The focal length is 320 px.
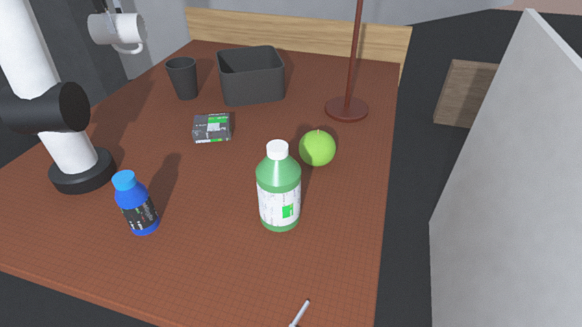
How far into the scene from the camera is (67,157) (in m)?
0.544

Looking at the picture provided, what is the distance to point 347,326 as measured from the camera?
1.316 ft

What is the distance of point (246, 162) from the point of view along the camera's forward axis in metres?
0.642

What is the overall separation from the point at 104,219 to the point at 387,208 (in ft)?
4.059

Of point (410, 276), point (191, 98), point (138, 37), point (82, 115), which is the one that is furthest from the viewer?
point (410, 276)

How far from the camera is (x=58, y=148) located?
0.529m

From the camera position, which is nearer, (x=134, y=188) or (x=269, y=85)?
(x=134, y=188)

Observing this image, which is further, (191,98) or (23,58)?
(191,98)

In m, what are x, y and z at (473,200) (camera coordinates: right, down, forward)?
(0.542, 0.109, 0.938)

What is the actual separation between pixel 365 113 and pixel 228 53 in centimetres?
41.0

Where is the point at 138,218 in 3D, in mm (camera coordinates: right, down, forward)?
(-232, 85, 482)

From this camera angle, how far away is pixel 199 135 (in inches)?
26.77

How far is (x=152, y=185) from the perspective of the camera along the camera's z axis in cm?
59.2

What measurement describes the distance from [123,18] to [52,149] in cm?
37.0

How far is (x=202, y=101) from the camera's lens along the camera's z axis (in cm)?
82.7

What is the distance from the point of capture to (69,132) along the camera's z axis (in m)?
0.516

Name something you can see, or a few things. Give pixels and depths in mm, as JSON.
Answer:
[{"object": "bottle", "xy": [135, 203], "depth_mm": 463}, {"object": "bin", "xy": [253, 81], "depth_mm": 774}, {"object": "mug", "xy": [122, 30], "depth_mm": 732}]

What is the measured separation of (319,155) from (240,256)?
0.231m
